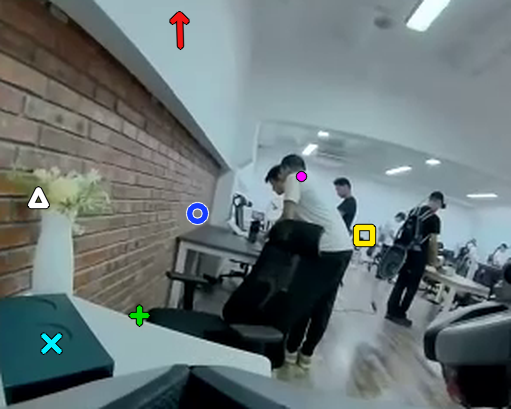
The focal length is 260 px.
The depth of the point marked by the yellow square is 4.8 metres.
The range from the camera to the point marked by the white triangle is 0.4 metres.
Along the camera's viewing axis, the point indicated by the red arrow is 0.8 metres out.
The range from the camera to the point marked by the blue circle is 2.3 metres.
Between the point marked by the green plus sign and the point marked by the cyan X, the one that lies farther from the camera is the point marked by the green plus sign.
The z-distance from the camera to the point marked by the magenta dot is 1.8 metres.
